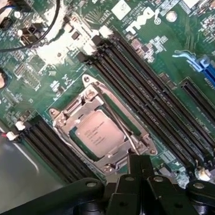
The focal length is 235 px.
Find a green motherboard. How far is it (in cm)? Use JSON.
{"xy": [180, 54], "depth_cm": 17.8}
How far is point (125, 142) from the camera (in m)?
0.226
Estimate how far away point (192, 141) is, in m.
0.211
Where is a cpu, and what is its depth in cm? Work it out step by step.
Position in the image: (99, 134)
Edges: (85, 117), (111, 150)
Span in the image = sqrt((111 - 85)**2 + (150 - 117)**2) = 42 px
Real span ~ 4.2 cm
Depth = focal length * real span / span in the image = 235 * 4.2 / 42 = 23.5 cm
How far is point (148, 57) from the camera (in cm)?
20.2
